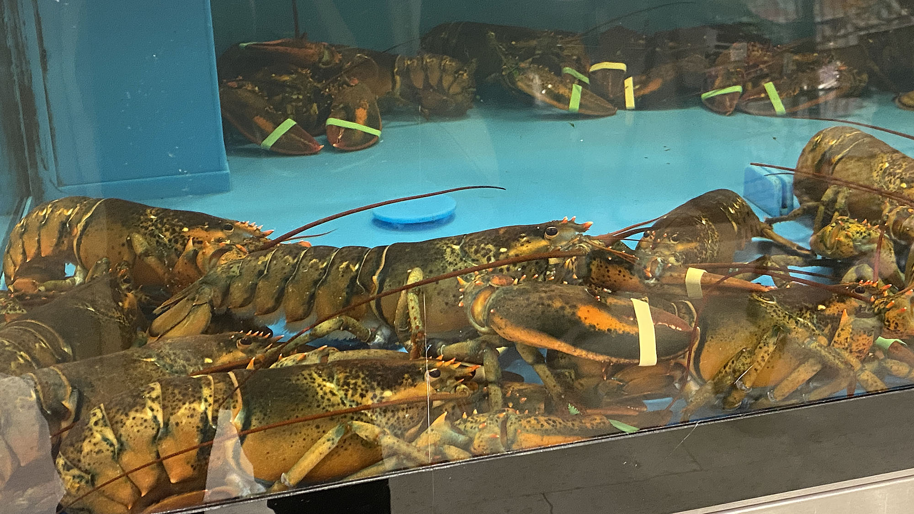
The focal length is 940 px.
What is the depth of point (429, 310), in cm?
60.6
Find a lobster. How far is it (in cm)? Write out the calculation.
Location: (354, 277)
Edges: (157, 310), (588, 226)
Size in the image = sqrt((588 - 157)**2 + (310 - 226)**2) = 439 px
Real size ~ 29.0 cm
Depth = focal length * real size / size in the image = 940 * 29.0 / 439 = 62.1 cm
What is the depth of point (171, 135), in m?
0.517
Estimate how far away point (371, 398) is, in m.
0.585
